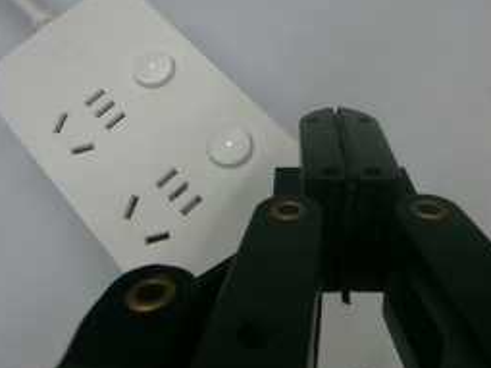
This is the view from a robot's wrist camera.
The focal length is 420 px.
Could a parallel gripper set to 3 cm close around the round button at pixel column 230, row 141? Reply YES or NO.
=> YES
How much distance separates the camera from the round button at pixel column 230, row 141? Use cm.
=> ~13.8 cm
